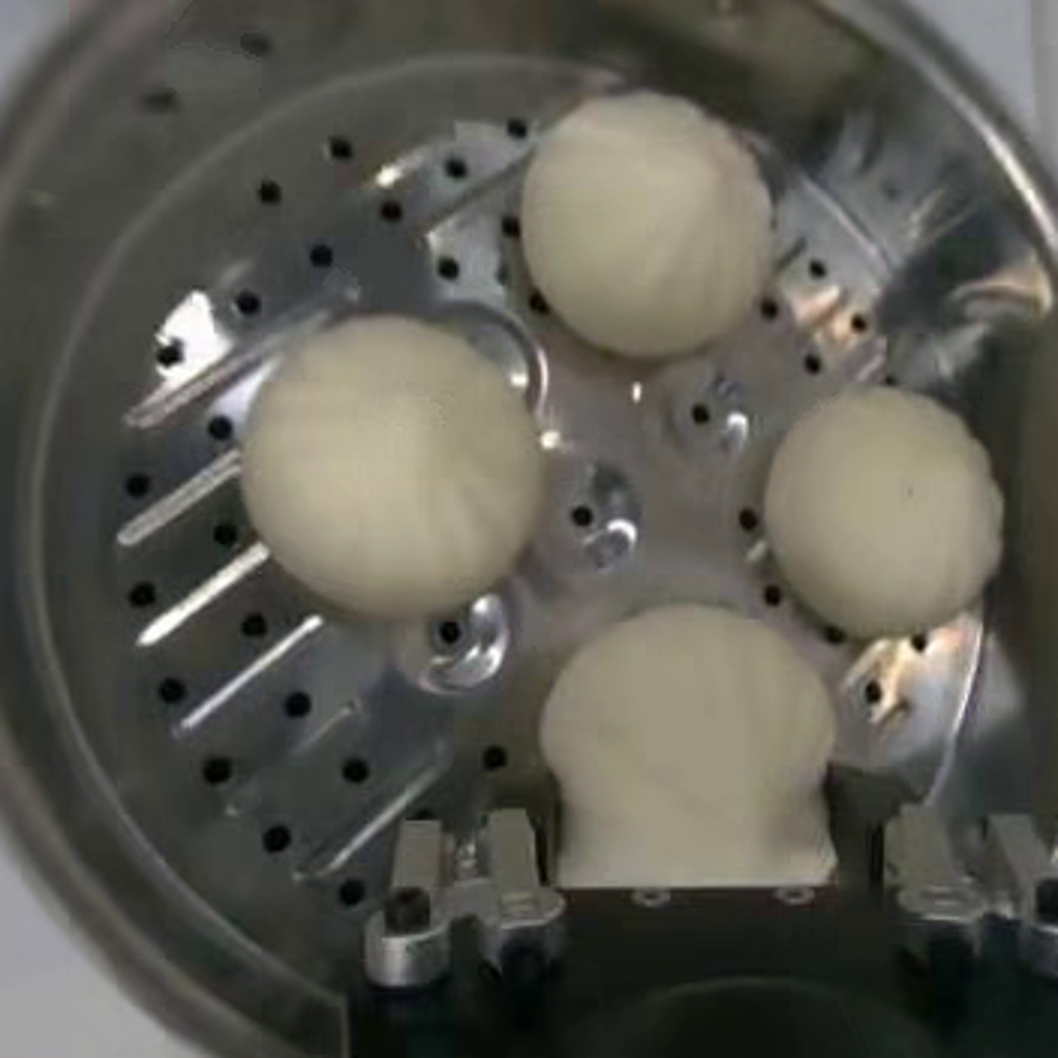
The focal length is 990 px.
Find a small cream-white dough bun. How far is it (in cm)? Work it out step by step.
Pixel: (395, 476)
Endpoints: (274, 376), (513, 563)
Span in the image = √((513 − 274)² + (563 − 376)²) = 303 px
Real span ≈ 6.9 cm
Depth = focal length × real span / span in the image = 990 × 6.9 / 303 = 22.5 cm
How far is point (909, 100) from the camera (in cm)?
28.3
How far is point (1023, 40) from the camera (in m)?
0.57
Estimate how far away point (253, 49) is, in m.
0.25
